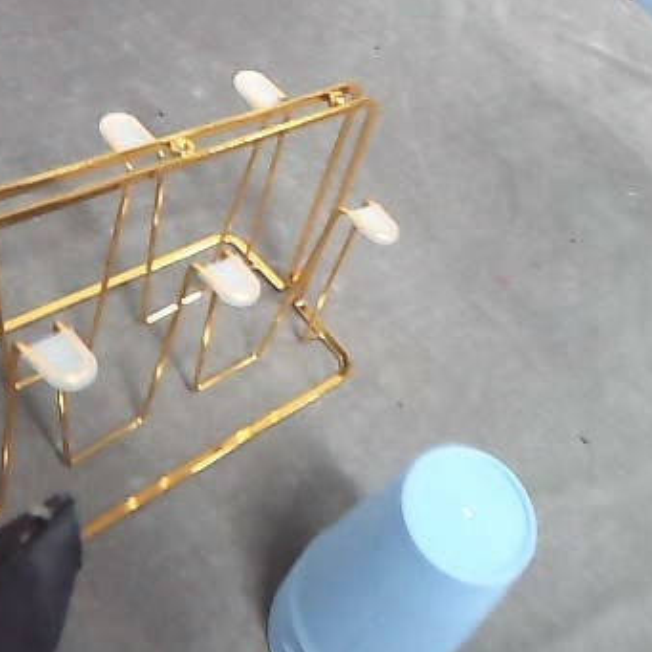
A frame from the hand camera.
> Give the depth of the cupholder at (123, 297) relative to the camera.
About 525 millimeters
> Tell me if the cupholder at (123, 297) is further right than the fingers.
No
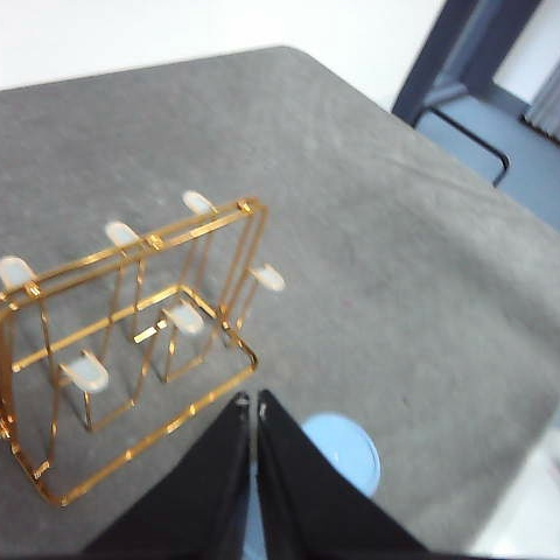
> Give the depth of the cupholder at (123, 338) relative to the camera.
About 525 millimeters
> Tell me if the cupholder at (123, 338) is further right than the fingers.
No
